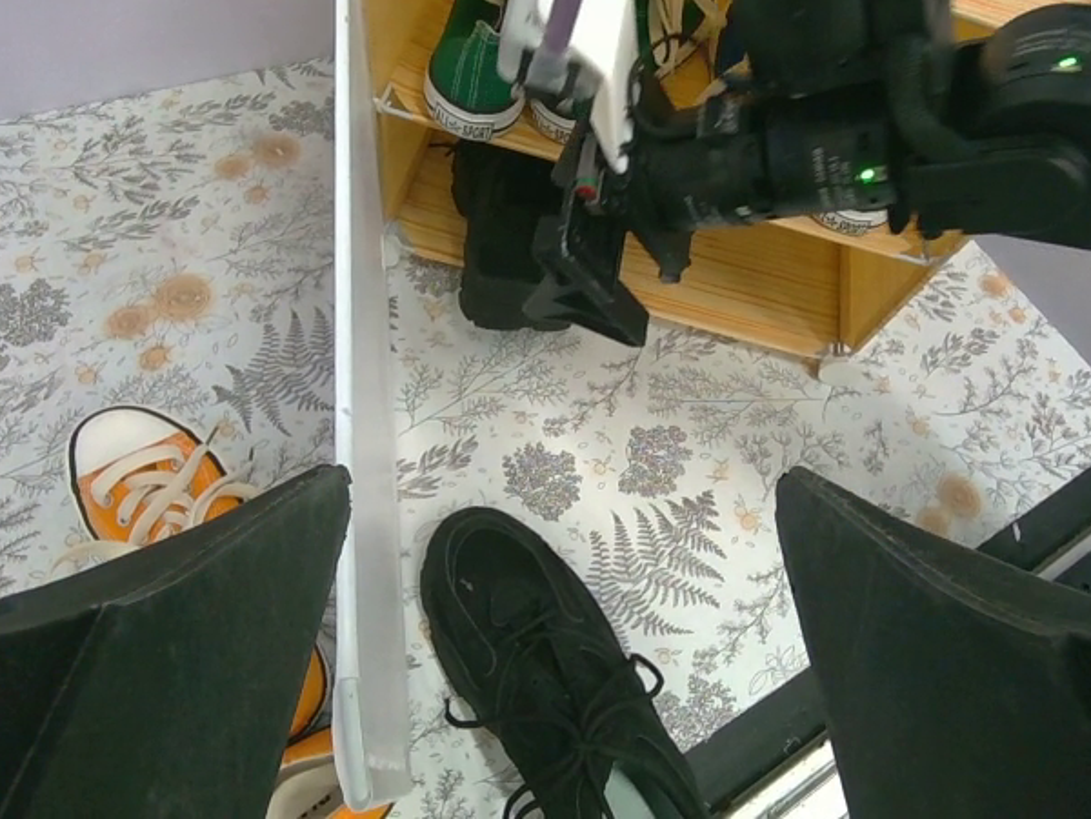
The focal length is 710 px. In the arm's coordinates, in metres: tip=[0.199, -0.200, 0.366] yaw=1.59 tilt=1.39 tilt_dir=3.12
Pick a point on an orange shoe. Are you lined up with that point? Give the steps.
Orange shoe: at (146, 477)
Spot straight below the gripper: (470, 677)
Gap right in the image ≈ -0.207 m
Gap up in the image ≈ 0.110 m
Image right, in the arm's axes = (cos(yaw), sin(yaw)) = (cos(1.59), sin(1.59)) = (-0.019, 1.000)
Image up, in the arm's axes = (-sin(yaw), cos(yaw)) = (-1.000, -0.019)
Move = gap right × image right + gap up × image up = -0.207 × (-0.019, 1.000) + 0.110 × (-1.000, -0.019) = (-0.106, -0.209) m
New position = tip + move = (0.199, -0.200) + (-0.106, -0.209) = (0.093, -0.409) m
Distance to move = √((-0.106)² + (-0.209)²) = 0.234 m
Lined up (within 0.02 m)? 0.234 ≥ 0.02, so no
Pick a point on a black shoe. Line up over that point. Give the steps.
Black shoe: at (542, 672)
Spot straight below the gripper: (470, 677)
Gap right in the image ≈ 0.038 m
Gap up in the image ≈ 0.000 m
Image right, in the arm's axes = (cos(yaw), sin(yaw)) = (cos(1.59), sin(1.59)) = (-0.019, 1.000)
Image up, in the arm's axes = (-sin(yaw), cos(yaw)) = (-1.000, -0.019)
Move = gap right × image right + gap up × image up = 0.038 × (-0.019, 1.000) + 0.000 × (-1.000, -0.019) = (-0.001, 0.038) m
New position = tip + move = (0.199, -0.200) + (-0.001, 0.038) = (0.198, -0.162) m
Distance to move = √((-0.001)² + 0.038²) = 0.038 m
Already lined up (within 0.02 m)? 0.038 ≥ 0.02, so no
